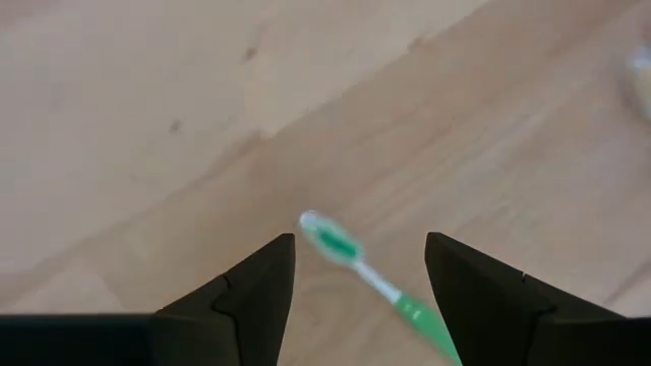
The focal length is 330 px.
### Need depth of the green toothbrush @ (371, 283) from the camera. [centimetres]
About 16.8 cm from the camera.

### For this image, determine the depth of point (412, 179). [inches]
The camera is 6.9 in from point (412, 179).

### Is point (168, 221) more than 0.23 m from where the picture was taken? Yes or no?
no

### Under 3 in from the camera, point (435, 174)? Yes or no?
no

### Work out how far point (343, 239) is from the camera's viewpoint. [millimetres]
Around 164 mm.

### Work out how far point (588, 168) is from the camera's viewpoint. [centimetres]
About 20.6 cm from the camera.

